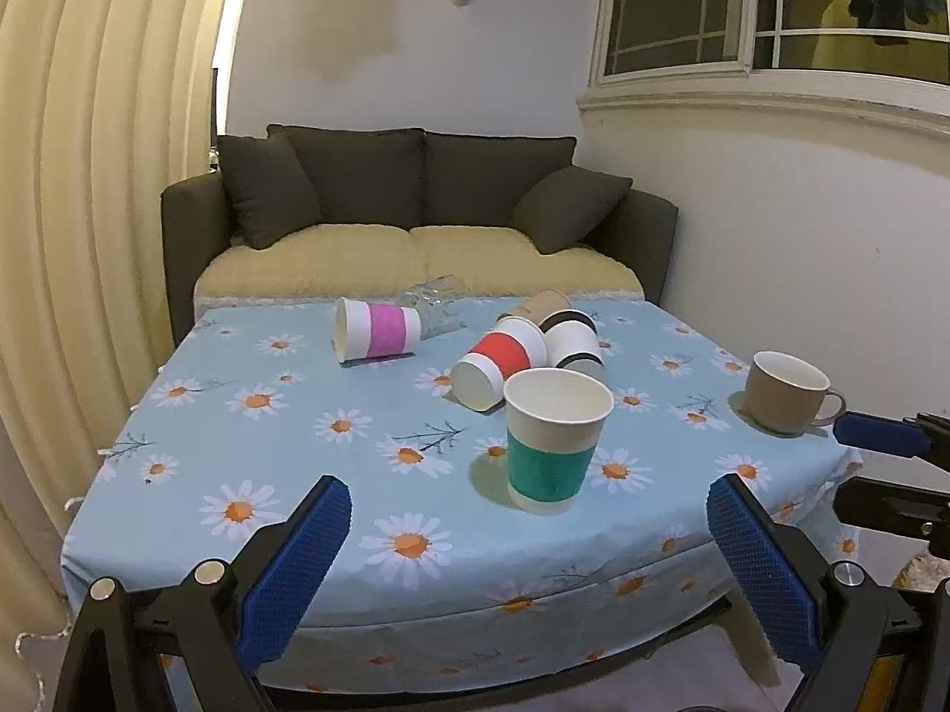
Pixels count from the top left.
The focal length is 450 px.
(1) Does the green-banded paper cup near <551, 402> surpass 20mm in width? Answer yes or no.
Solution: yes
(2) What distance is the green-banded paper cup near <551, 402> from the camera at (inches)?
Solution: 12.1in
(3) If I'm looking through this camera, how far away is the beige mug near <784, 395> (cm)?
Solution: 42.5cm
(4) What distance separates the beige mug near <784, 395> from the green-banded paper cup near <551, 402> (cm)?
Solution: 28.3cm
